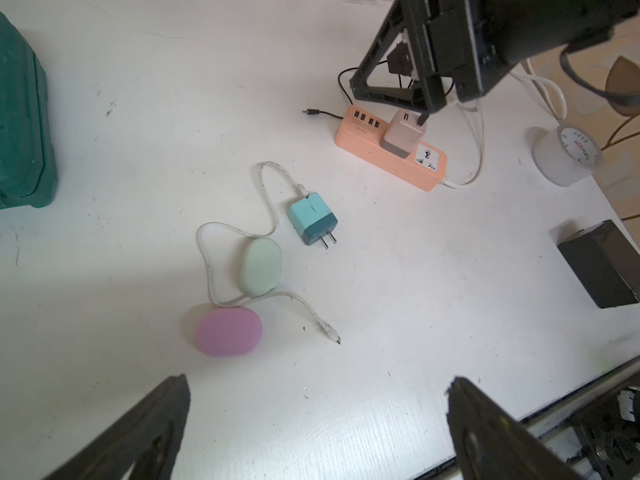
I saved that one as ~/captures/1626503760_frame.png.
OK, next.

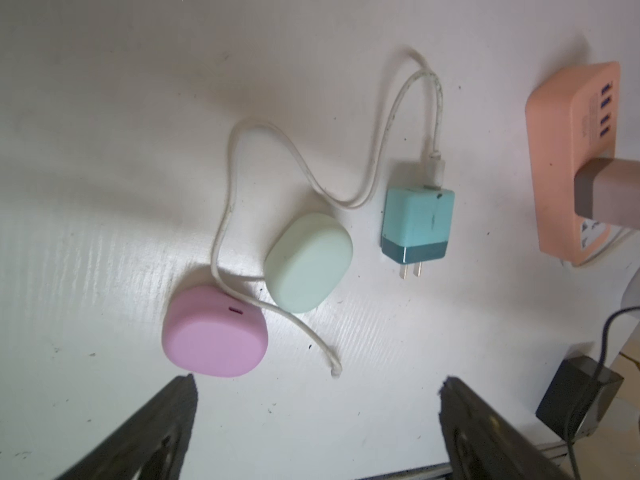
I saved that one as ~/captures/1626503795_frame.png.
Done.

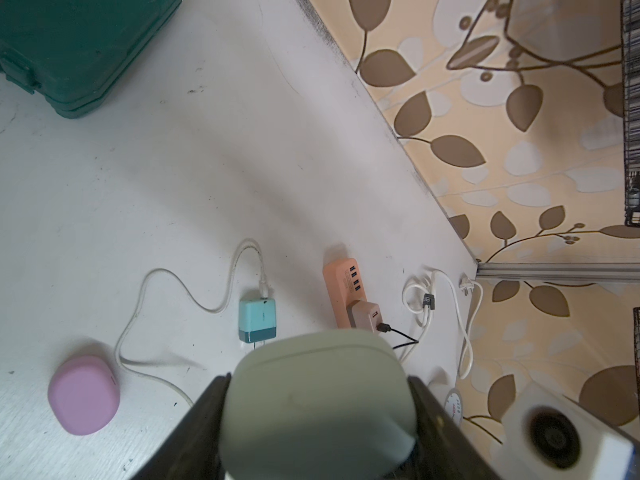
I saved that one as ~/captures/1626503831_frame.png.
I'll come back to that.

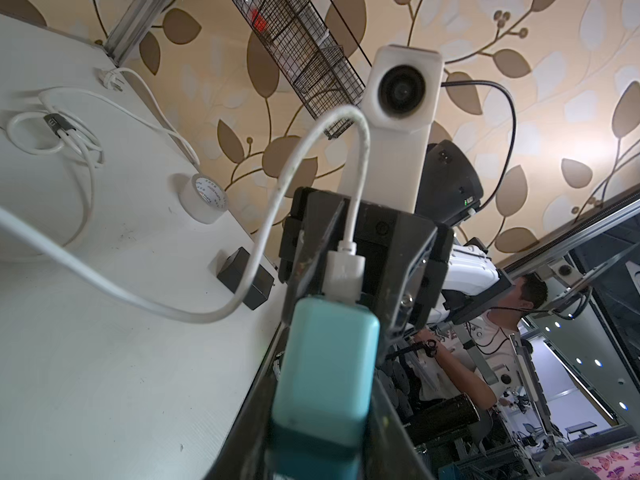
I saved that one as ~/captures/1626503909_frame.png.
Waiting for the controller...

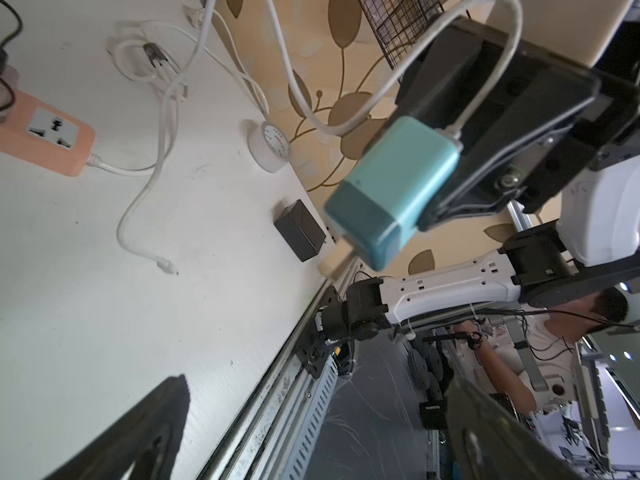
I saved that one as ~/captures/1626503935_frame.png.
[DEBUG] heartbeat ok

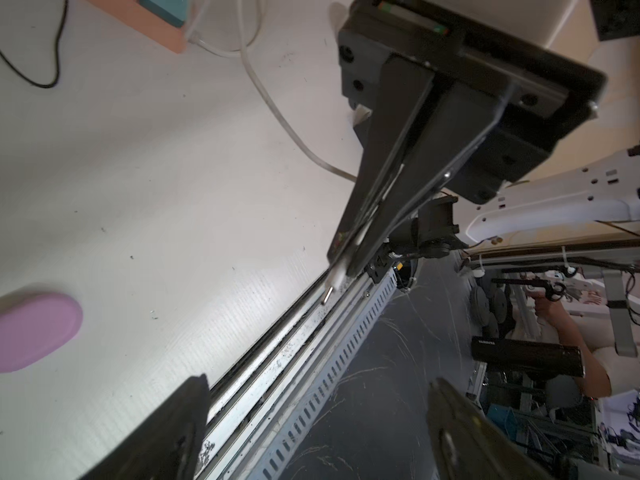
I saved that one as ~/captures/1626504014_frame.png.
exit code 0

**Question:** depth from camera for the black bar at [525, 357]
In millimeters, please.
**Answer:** around 668 mm

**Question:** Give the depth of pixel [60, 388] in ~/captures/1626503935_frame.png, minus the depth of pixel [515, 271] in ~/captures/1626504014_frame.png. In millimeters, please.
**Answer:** -521 mm

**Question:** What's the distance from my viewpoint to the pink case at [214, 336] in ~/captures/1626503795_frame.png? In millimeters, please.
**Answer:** around 141 mm

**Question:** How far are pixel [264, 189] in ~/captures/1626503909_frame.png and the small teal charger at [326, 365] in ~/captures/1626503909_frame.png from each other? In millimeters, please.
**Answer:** around 694 mm

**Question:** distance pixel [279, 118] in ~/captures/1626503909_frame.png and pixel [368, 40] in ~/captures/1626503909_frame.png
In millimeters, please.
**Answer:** around 257 mm

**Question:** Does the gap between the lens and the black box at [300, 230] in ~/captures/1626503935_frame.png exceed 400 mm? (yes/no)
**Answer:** yes

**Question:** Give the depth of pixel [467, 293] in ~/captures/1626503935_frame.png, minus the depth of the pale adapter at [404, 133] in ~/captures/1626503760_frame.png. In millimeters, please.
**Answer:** 80 mm

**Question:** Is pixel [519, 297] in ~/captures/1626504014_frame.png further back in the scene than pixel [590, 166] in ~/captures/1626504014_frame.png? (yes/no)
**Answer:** yes

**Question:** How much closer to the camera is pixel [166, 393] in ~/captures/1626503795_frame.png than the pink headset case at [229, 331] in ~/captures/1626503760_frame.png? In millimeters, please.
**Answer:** 157 mm

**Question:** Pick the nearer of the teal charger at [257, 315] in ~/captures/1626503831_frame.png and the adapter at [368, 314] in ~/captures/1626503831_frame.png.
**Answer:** the teal charger

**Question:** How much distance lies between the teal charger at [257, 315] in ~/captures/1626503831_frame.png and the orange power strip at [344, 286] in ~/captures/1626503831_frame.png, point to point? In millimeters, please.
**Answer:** around 144 mm

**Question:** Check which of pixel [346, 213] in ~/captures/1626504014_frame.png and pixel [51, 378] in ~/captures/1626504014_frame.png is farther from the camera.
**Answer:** pixel [51, 378] in ~/captures/1626504014_frame.png

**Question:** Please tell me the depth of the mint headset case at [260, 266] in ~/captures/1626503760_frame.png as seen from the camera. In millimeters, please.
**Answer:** around 266 mm

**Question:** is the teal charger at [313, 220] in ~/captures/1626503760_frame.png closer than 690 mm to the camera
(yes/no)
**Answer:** yes

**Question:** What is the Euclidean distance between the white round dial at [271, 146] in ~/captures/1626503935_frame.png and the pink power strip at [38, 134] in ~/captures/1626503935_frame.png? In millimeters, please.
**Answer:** around 359 mm

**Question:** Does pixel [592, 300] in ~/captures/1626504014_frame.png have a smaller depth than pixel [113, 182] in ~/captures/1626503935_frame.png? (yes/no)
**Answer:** no

